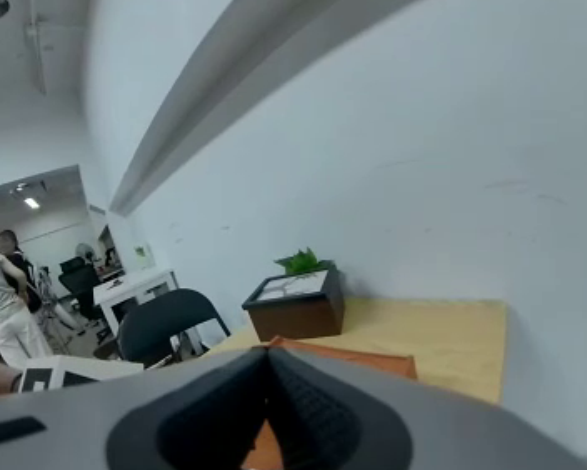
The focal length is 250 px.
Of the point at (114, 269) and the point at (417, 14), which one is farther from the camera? the point at (114, 269)
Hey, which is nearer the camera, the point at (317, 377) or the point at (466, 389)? the point at (317, 377)
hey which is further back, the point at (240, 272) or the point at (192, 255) the point at (192, 255)
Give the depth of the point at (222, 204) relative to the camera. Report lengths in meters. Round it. 1.03 meters
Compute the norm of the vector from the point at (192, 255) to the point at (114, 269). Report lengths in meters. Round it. 3.26 meters
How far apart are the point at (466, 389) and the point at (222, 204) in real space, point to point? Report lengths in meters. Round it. 0.98 meters
